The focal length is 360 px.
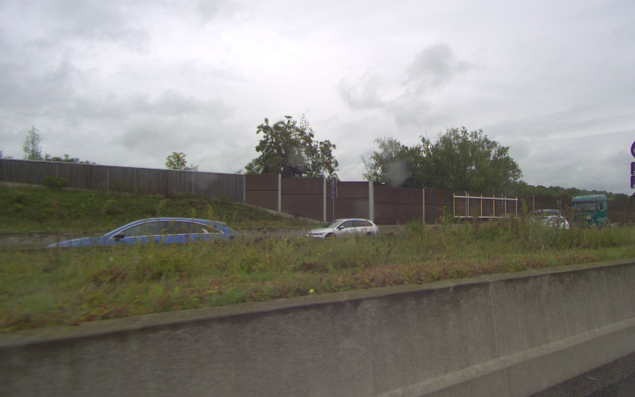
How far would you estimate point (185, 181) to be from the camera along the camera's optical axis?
97.7ft

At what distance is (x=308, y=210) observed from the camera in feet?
102

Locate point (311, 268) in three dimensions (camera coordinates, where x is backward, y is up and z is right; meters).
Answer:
(-4.05, -0.76, -0.07)

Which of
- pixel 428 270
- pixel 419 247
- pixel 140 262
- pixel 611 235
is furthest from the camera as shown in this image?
pixel 611 235

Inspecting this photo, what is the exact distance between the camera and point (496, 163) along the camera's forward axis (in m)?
51.8

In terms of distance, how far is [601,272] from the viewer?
12.7 ft

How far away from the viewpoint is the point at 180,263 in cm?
356

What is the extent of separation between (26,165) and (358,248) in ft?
92.8

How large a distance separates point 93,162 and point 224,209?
384 inches

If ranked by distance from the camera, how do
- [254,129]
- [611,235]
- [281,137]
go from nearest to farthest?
[611,235]
[281,137]
[254,129]

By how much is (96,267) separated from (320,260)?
2.37 metres

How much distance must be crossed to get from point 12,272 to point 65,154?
93.5 ft

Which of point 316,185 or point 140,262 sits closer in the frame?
point 140,262

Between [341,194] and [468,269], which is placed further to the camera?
[341,194]

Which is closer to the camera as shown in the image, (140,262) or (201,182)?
(140,262)

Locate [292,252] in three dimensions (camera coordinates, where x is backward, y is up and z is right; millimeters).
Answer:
(-5182, -752, -354)

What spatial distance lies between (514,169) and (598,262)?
59.7 m

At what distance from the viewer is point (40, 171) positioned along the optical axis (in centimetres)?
2512

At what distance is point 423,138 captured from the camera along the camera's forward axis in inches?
2265

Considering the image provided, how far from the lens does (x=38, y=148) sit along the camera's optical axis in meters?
28.9

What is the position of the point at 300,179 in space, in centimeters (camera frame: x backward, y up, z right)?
(-3137, 159, -144)

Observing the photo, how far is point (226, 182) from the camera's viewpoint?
103 ft

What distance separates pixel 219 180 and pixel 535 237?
91.2 ft
